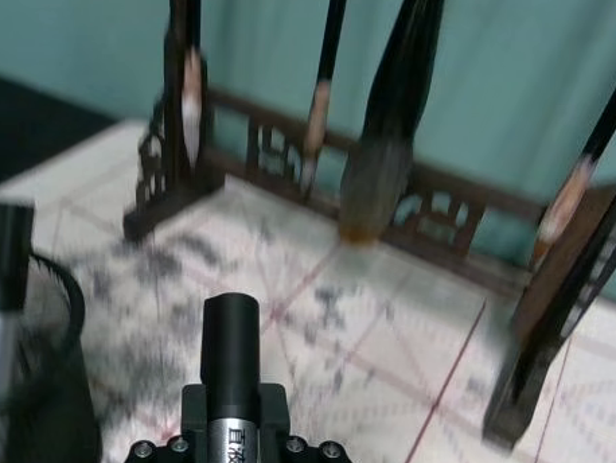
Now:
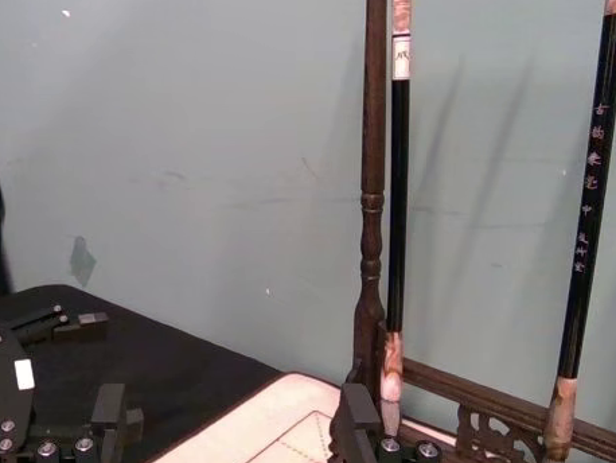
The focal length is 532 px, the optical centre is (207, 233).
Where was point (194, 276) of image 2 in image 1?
[38, 24]
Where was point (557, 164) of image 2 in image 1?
out of view
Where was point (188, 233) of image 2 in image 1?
out of view
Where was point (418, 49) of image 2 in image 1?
out of view
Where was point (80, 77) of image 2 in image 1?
out of view
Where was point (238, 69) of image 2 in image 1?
out of view
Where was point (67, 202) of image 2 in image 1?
out of view
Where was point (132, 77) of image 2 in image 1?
out of view
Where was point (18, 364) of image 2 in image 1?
out of view
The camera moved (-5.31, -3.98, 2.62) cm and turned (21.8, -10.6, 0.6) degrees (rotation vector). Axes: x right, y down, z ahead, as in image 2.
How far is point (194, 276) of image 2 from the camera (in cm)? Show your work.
In image 1: (38, 24)
Lens distortion: small
Without the rotation = (38, 24) rotated by (-21.8, 10.6, -0.6) degrees = (149, 241)
Disparity in x = 149 - 194 = -45 px
Pixels from centre = 149 - 207 = -58 px
Depth = (focal length * move right - pixels from centre * move ahead) / disparity = (532 * (-5.31) - (-58) * 2.62) / (-45) = (-2824.92 - (-151.96)) / (-45) = -2672.96 / (-45) = 59.4 cm
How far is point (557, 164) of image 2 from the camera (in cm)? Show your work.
In image 1: out of view, so can't triangulate
Depth ~ 31.9 cm
